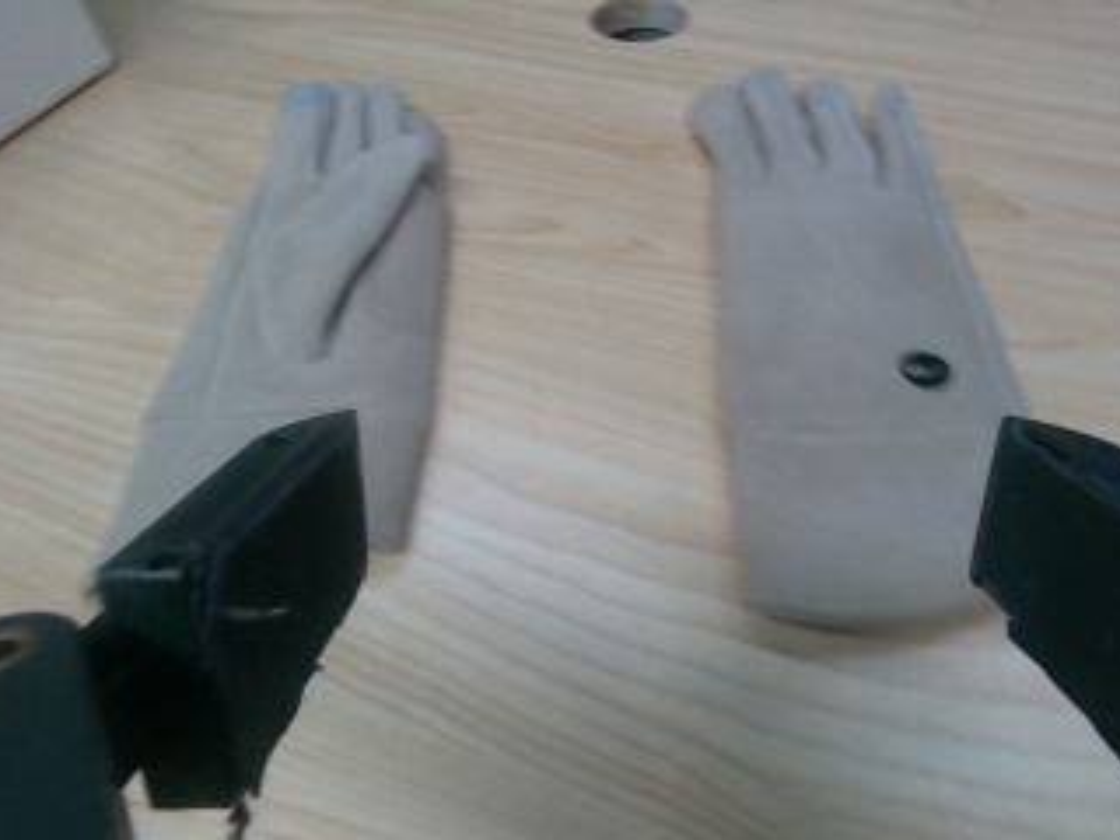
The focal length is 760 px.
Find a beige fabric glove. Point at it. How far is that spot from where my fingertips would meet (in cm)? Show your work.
Where the fingertips would meet: pixel (653, 463), depth ~ 11.2 cm
Beige fabric glove: pixel (869, 386), depth ~ 22.1 cm
Ahead = object depth - fingertip depth = 22.1 - 11.2 = 10.9 cm
Right of the fingertips ~ 7.1 cm
Down from the fingertips ~ -1.6 cm
Total distance = sqrt(ahead**2 + right**2 + down**2) = sqrt(10.9**2 + 7.1**2 + (-1.6)**2) = 13.1 cm
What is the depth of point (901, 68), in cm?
34.6
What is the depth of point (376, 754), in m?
0.178
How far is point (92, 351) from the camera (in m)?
0.263
